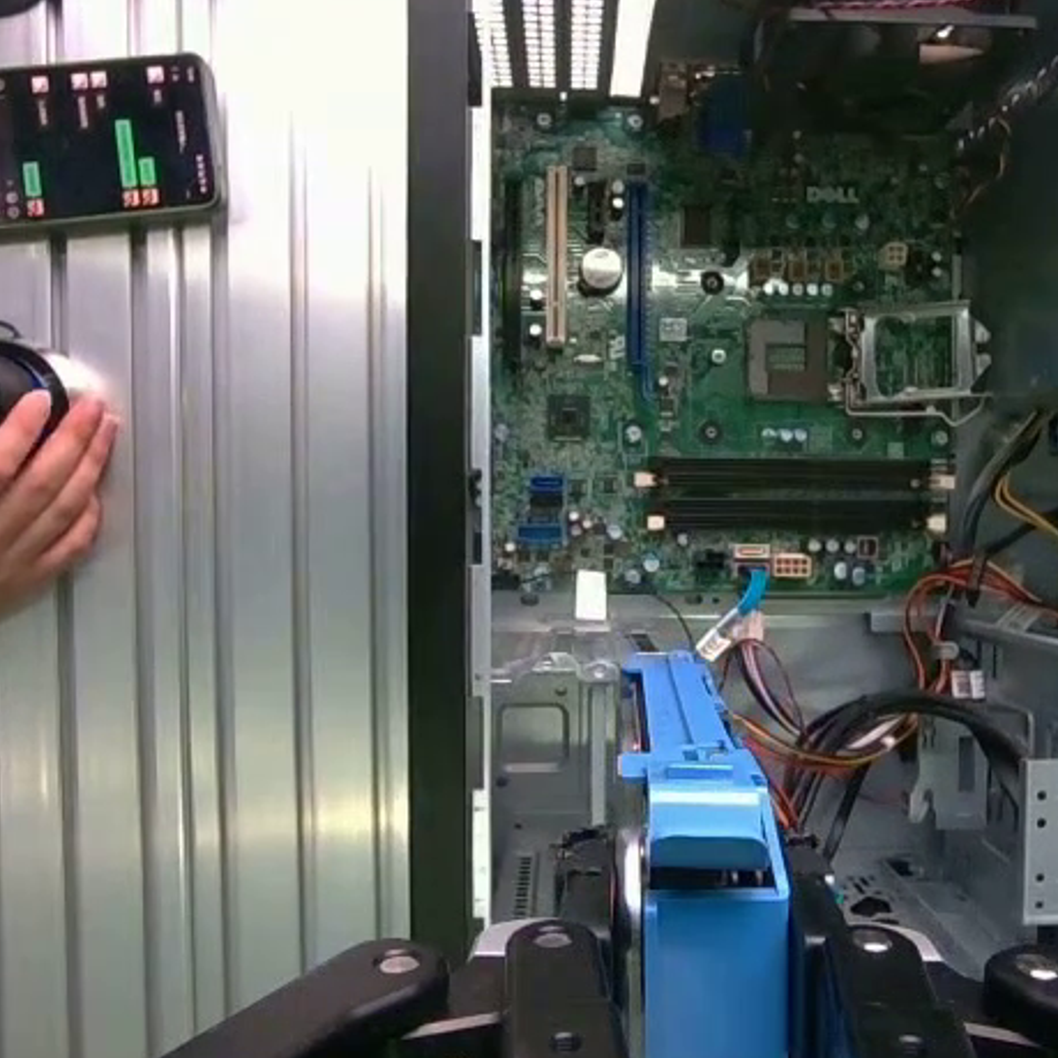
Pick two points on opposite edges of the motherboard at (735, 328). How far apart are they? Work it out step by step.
True size ≈ 22.3 cm
Edge pixels: (735, 141), (735, 586)
Apparent size = 586 - 141 = 445 px
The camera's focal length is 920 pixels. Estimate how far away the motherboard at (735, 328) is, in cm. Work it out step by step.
Distance = focal length · true size / apparent size = 920 · 22.3 / 445 = 46.1 cm
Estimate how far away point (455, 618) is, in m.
0.300
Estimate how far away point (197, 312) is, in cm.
45.9
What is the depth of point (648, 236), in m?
0.453
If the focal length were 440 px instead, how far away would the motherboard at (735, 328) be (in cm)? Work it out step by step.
Distance = focal length · true size / apparent size = 440 · 22.3 / 445 = 22.0 cm
